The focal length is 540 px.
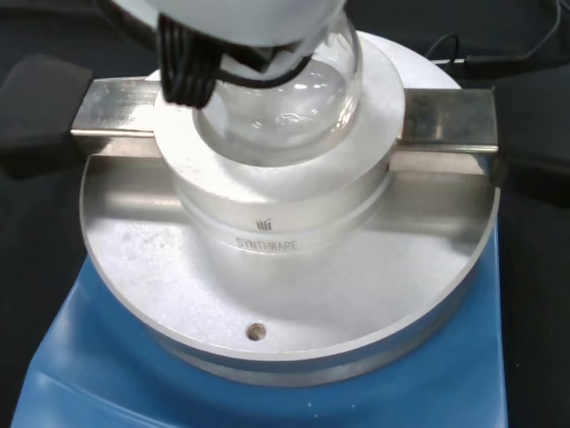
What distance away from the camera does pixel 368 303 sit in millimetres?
158

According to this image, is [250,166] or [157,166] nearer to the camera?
[250,166]

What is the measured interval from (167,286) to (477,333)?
104 mm

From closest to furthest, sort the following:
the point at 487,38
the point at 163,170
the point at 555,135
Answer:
the point at 555,135, the point at 163,170, the point at 487,38

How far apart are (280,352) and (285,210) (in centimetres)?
3.9

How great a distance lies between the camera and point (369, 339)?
152 mm

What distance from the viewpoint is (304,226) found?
16.0 centimetres

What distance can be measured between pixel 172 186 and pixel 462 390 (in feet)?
0.379

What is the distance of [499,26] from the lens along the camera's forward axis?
35.3 cm

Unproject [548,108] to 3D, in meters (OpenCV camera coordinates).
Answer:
(0.075, -0.031, 0.159)

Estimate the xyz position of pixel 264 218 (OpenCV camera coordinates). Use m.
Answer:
(-0.007, 0.001, 0.156)

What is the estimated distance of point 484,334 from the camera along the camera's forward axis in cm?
18.4

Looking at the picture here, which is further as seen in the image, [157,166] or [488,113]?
[157,166]

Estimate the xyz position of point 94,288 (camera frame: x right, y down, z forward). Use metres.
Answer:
(-0.071, 0.027, 0.203)

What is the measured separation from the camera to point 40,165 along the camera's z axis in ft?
0.580

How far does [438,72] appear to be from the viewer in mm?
202

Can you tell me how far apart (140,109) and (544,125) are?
0.400 ft

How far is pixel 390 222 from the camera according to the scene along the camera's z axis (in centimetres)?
17.2

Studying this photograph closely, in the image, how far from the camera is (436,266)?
0.163m

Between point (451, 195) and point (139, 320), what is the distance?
10.4 cm

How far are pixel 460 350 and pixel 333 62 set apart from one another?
0.102 metres

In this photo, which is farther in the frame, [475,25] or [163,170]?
[475,25]

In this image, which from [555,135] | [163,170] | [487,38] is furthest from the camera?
[487,38]
